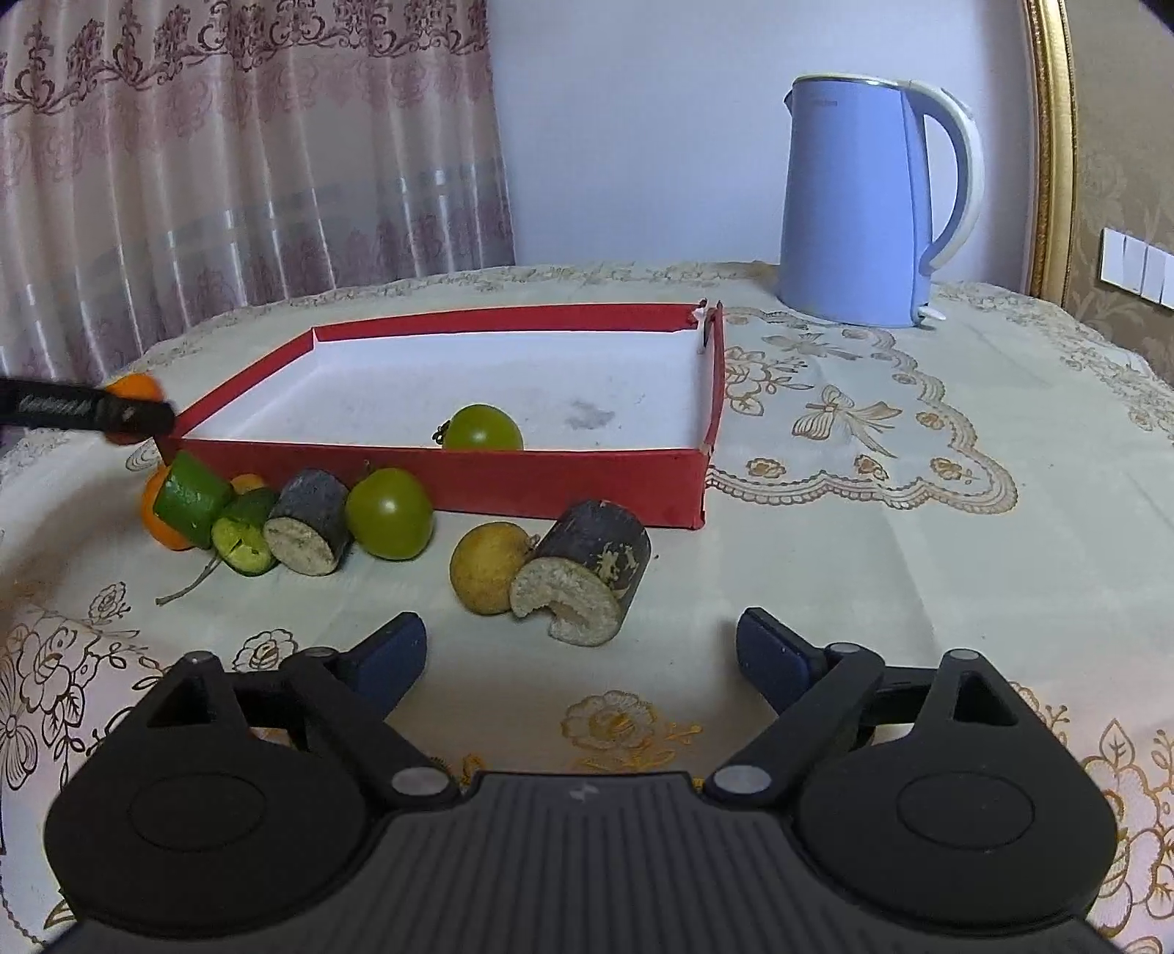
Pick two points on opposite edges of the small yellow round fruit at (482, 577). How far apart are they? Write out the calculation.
True span ≈ 3.1 cm
Edges: (471, 611), (501, 522)
Span in pixels = sqrt((501 - 471)^2 + (611 - 522)^2) = 94 px
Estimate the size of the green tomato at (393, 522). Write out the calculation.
True span ≈ 3.7 cm
Edges: (369, 474), (412, 559)
Span in pixels = sqrt((412 - 369)^2 + (559 - 474)^2) = 95 px
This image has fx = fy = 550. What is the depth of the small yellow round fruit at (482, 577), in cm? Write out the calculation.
Distance = focal length * true span / span in pixels = 550 * 3.1 / 94 = 18.1 cm
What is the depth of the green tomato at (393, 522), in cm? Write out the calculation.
Distance = focal length * true span / span in pixels = 550 * 3.7 / 95 = 21.4 cm
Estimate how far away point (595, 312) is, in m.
0.364
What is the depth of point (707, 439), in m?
0.205
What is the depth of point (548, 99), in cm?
109.6
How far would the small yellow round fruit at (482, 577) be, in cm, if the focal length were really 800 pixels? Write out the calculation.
Distance = focal length * true span / span in pixels = 800 * 3.1 / 94 = 26.4 cm
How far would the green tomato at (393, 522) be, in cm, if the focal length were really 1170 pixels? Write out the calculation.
Distance = focal length * true span / span in pixels = 1170 * 3.7 / 95 = 45.6 cm
